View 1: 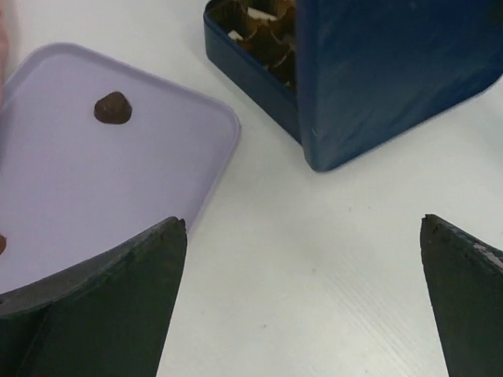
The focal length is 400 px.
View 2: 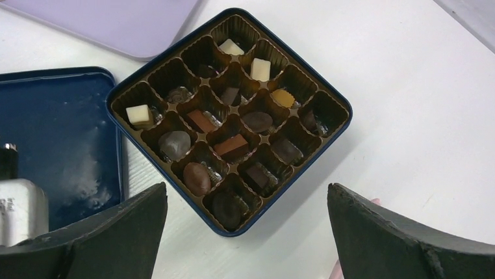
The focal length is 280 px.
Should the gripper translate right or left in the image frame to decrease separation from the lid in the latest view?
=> Left.
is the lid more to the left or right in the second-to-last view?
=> Right.
